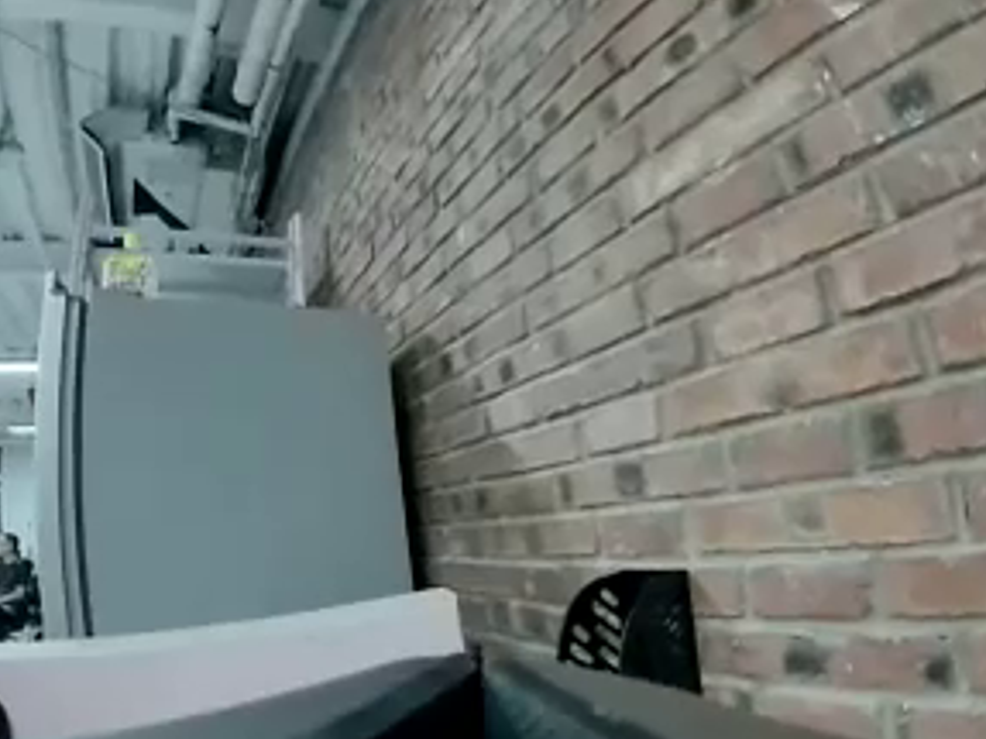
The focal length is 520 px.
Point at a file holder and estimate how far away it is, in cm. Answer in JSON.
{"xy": [630, 630], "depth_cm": 42.3}
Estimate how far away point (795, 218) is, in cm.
38.0
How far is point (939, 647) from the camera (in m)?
0.284
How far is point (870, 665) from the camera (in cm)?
32.5
